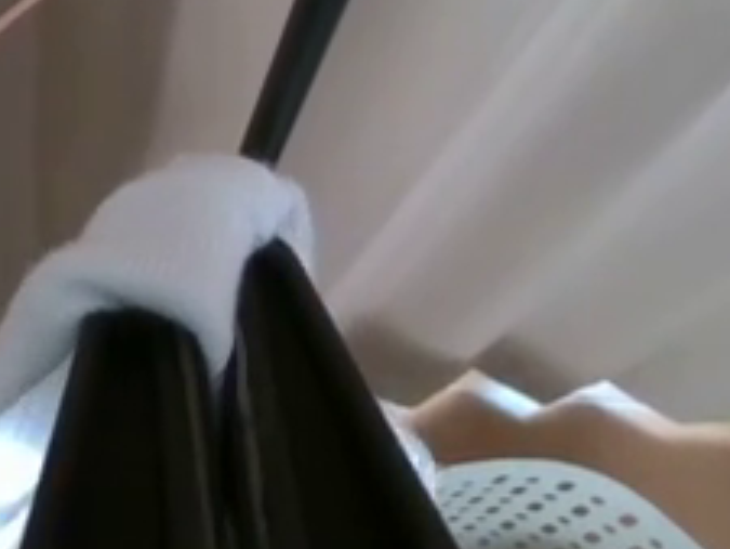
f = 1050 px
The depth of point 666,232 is 1.036 m.
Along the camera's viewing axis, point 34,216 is 1.061 m out.
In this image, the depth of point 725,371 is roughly 1.392 m.
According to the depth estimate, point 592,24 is 0.773 m from the camera.
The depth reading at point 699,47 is 0.788 m.
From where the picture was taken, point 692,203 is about 0.980 m away.
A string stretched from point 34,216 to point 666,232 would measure 0.604 m.
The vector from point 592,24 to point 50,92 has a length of 0.416 m.
